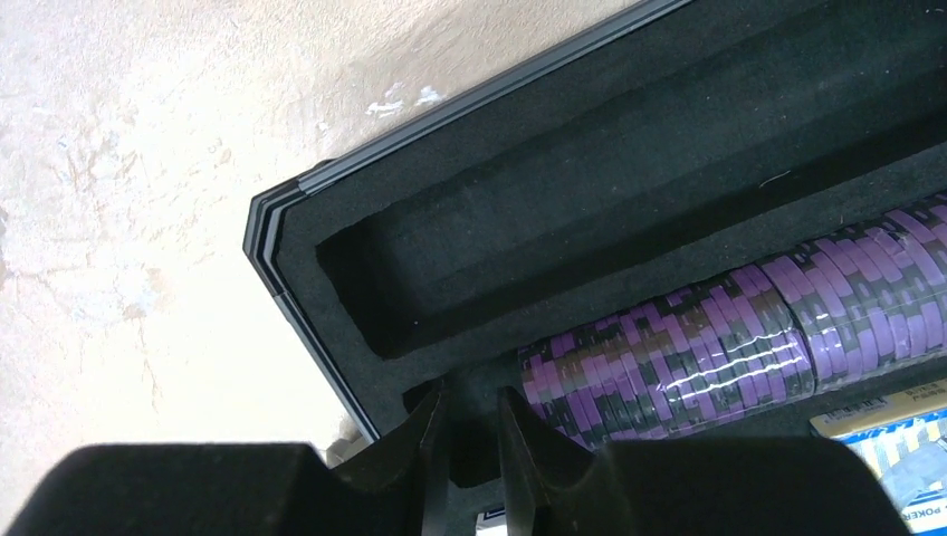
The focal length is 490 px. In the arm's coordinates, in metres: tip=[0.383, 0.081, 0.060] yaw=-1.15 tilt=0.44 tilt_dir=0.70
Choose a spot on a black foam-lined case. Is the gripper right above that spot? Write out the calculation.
Black foam-lined case: pixel (725, 125)
Going straight down, the gripper lands at: (479, 373)
Offset right in the image ≈ 0.067 m
Offset up in the image ≈ 0.077 m
Image right, in the arm's axes = (cos(yaw), sin(yaw)) = (cos(-1.15), sin(-1.15)) = (0.408, -0.913)
Image up, in the arm's axes = (-sin(yaw), cos(yaw)) = (0.913, 0.408)
Move = offset right · image right + offset up · image up = 0.067 · (0.408, -0.913) + 0.077 · (0.913, 0.408) = (0.098, -0.030) m
Target = tip + move = (0.383, 0.081) + (0.098, -0.030) = (0.481, 0.051) m
Distance to move = √(0.098² + (-0.030)²) = 0.102 m
Lined up (within 0.02 m)? 0.102 ≥ 0.02, so no
